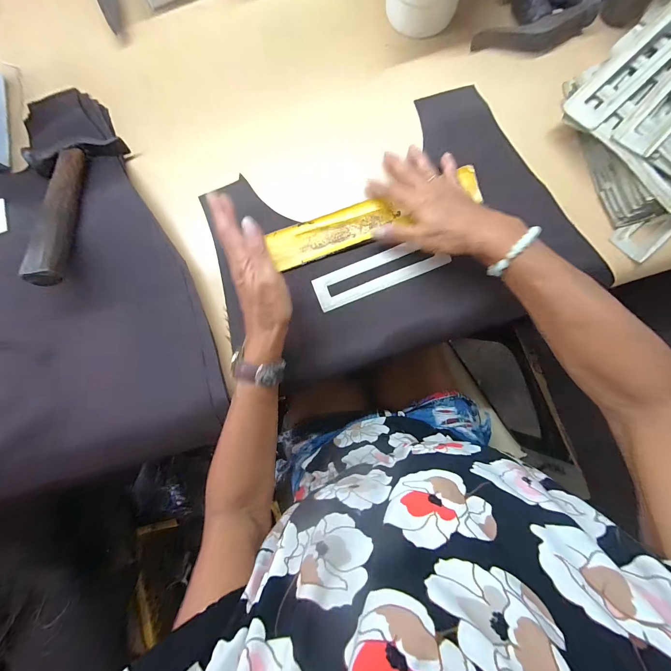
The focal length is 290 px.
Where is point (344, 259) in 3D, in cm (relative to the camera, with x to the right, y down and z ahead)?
(1.1, -9.2, 35.7)

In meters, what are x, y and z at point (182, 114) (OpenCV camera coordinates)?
(-0.210, -0.305, 0.405)

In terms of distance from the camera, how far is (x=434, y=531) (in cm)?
19.8

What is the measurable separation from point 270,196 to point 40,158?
0.286 m

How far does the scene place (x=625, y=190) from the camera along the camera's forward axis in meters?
0.315

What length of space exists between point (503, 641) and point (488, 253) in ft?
0.874

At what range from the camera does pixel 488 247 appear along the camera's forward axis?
26.9cm

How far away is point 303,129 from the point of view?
1.524ft

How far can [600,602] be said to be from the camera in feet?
0.495

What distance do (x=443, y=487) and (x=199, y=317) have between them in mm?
303

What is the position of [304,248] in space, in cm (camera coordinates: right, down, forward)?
(-3.7, -10.5, 35.4)

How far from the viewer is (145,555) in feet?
3.176

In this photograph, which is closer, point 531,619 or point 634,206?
point 531,619

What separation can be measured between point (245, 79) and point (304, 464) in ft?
1.857

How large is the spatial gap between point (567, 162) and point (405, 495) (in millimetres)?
401

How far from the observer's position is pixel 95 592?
854 mm

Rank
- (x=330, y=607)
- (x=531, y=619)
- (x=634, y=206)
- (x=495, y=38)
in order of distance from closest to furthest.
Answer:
(x=531, y=619), (x=330, y=607), (x=634, y=206), (x=495, y=38)

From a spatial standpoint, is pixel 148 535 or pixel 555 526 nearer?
pixel 555 526

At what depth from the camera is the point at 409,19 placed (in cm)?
34.5

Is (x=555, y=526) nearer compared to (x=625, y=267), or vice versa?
(x=555, y=526)

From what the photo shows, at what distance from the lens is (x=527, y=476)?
0.244 metres

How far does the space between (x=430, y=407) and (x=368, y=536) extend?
26.8 cm

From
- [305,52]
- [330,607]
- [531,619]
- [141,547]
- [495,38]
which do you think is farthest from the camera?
[141,547]
